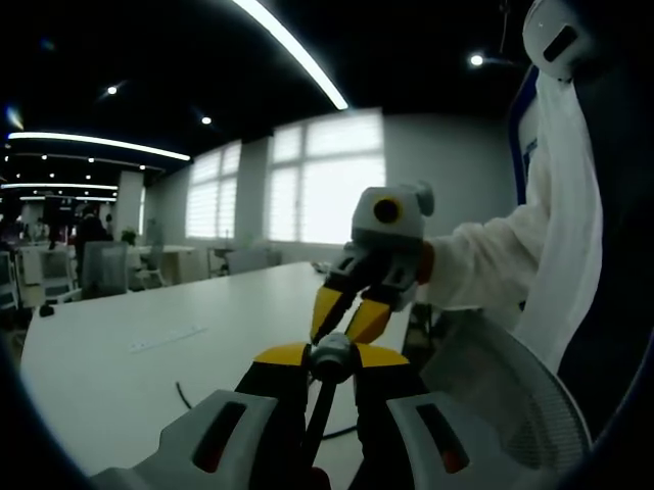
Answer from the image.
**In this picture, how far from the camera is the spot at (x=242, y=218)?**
3.13 meters.

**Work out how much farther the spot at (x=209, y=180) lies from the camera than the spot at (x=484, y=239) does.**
3.22 meters.

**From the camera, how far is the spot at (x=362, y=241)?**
0.22 meters.

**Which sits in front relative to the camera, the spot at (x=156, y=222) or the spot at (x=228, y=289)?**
The spot at (x=228, y=289).

